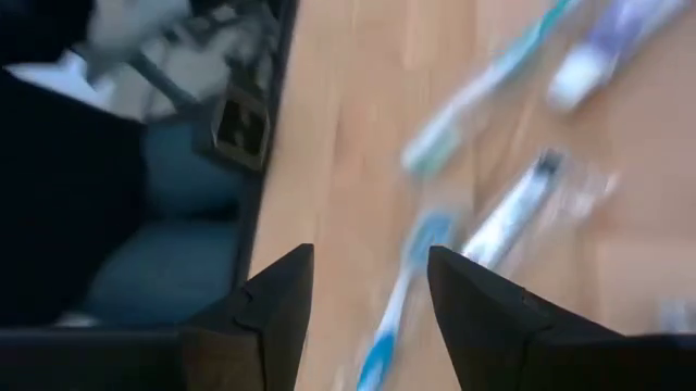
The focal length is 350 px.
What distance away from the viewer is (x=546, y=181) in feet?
0.554

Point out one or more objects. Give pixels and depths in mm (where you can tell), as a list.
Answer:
- clear packet (510,217)
- blue toothbrush (390,314): 190 mm

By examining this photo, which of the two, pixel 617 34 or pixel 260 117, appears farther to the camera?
pixel 260 117

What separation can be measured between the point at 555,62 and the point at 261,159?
0.193m

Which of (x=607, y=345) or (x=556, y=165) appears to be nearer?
(x=607, y=345)

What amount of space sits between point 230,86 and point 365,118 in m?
0.097

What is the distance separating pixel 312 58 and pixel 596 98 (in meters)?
0.193

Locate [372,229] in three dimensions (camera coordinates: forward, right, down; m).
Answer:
(0.210, 0.016, 0.019)

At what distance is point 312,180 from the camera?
242 millimetres

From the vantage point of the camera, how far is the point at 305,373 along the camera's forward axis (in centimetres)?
20.5

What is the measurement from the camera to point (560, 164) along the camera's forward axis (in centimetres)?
17.0

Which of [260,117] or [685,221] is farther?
[260,117]

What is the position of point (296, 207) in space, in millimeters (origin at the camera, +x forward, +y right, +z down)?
(242, -33, 7)

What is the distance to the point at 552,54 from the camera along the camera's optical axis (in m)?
0.188

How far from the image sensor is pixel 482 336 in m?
0.073

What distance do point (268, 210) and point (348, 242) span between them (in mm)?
72

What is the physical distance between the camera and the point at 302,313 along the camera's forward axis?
89mm

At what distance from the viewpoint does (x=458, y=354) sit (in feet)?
0.278
